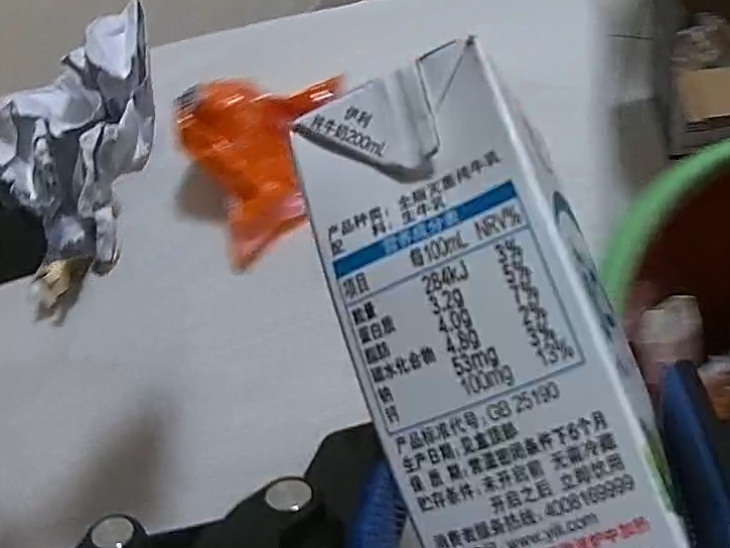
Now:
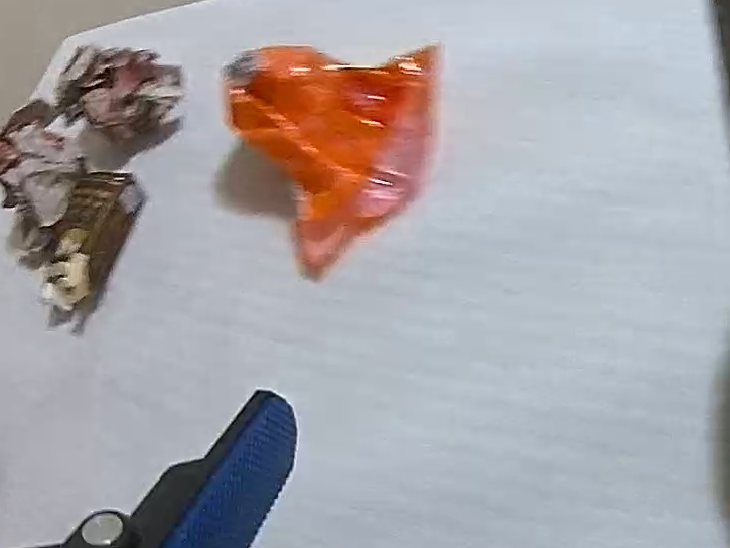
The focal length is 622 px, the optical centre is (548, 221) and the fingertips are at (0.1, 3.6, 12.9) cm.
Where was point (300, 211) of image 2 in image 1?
[233, 215]
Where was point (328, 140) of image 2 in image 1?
[256, 157]
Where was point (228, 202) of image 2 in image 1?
[181, 212]
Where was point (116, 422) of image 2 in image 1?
[86, 397]
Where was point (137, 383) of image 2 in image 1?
[103, 362]
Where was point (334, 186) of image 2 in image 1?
[259, 195]
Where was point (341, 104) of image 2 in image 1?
[267, 127]
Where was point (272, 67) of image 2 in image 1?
[212, 98]
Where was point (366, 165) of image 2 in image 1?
[284, 177]
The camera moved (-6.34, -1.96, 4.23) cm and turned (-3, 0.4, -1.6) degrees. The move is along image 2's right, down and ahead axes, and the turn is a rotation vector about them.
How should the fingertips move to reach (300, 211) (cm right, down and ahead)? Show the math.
In image 1: (233, 215)
Lens distortion: too large to triangulate
Estimated depth ≈ 27.4 cm
Right of the camera ≈ -11.5 cm
Down from the camera ≈ -0.5 cm
Offset = (right, down, depth) - fingertips = (-11.5, -0.5, 27.4) - (0.1, 3.6, 12.9) = (-11.6, -4.1, 14.5) cm
Would closing now pinch that exact spot? no
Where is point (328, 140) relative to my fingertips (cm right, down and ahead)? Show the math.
In image 1: (256, 157)
Lens distortion: too large to triangulate
Estimated depth ≈ 27.5 cm
Right of the camera ≈ -10.2 cm
Down from the camera ≈ -3.8 cm
Offset = (right, down, depth) - fingertips = (-10.2, -3.8, 27.5) - (0.1, 3.6, 12.9) = (-10.3, -7.4, 14.6) cm
Would closing now pinch that exact spot? no
